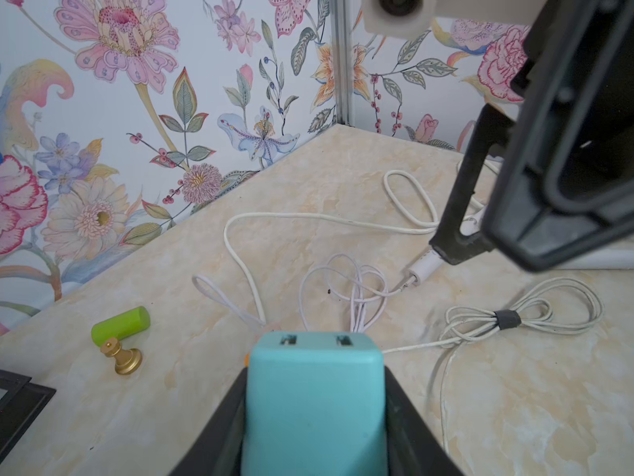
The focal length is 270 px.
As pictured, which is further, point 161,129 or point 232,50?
point 232,50

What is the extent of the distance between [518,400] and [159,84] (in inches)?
24.75

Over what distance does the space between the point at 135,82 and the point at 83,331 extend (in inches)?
14.04

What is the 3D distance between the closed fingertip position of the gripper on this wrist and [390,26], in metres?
0.146

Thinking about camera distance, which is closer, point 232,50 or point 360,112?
point 232,50

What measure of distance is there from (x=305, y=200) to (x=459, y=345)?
13.49 inches

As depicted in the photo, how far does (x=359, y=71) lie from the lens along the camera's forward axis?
720 millimetres

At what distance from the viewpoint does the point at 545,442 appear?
0.780 feet

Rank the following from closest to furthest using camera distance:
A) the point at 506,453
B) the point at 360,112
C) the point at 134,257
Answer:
the point at 506,453 < the point at 134,257 < the point at 360,112

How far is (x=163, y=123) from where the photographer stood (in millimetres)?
467

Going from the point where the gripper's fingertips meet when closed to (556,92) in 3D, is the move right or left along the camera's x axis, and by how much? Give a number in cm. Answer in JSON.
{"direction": "right", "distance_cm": 4.7}

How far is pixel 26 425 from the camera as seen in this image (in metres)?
0.294

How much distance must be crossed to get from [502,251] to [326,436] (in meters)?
0.062

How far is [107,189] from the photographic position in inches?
17.33

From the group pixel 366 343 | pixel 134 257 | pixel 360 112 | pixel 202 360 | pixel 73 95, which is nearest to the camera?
pixel 366 343

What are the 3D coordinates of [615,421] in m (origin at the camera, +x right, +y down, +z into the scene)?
(0.267, 0.154, 0.242)

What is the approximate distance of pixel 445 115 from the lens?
0.633 meters

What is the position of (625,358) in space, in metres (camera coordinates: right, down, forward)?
(0.316, 0.115, 0.274)

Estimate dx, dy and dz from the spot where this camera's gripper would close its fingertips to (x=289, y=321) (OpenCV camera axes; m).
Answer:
(-0.036, 0.053, 0.251)

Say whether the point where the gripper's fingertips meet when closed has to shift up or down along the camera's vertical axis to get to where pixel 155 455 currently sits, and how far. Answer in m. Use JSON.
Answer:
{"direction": "down", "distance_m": 0.150}

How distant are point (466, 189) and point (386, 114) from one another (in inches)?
26.91

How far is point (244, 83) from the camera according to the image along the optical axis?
55.5cm

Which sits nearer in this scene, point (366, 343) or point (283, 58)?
point (366, 343)

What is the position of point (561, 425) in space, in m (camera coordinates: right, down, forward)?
(0.222, 0.158, 0.244)

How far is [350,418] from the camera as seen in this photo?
0.073 metres

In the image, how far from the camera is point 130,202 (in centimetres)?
47.4

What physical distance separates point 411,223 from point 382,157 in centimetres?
21.8
